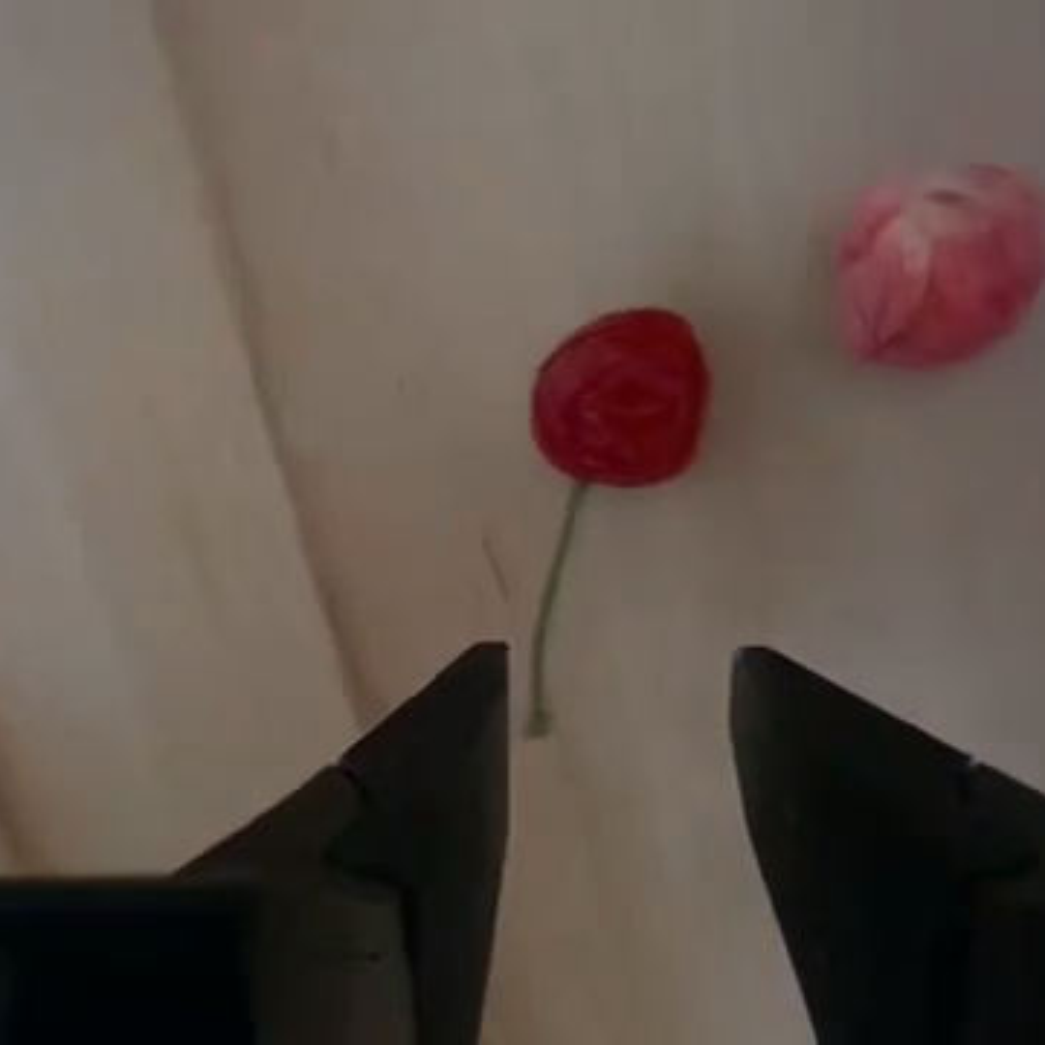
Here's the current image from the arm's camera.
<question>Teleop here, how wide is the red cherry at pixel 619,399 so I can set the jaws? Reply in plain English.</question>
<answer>My estimate is 2.5cm.</answer>
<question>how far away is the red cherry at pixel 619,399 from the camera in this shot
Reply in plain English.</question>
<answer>It's 12.9cm away.</answer>
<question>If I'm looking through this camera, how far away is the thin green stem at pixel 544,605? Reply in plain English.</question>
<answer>Estimated at 15.2cm.</answer>
